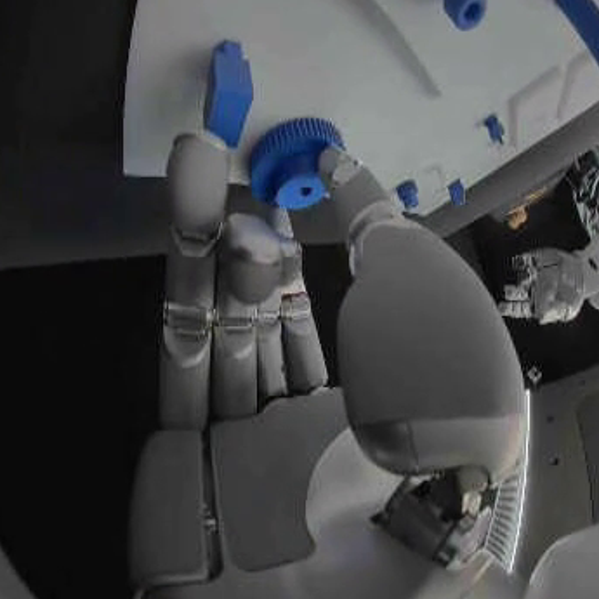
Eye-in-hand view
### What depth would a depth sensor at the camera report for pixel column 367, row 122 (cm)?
11.8 cm

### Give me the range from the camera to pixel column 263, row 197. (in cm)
13.9 cm

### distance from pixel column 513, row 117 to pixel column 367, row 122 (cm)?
14.8 cm

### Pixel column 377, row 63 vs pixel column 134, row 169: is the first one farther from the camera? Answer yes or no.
no

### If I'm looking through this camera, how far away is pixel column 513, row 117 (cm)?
11.9 cm

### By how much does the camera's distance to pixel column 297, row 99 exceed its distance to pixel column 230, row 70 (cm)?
3.7 cm

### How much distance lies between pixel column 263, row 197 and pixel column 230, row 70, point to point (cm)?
8.1 cm

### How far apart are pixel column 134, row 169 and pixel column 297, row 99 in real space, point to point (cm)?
9.2 cm

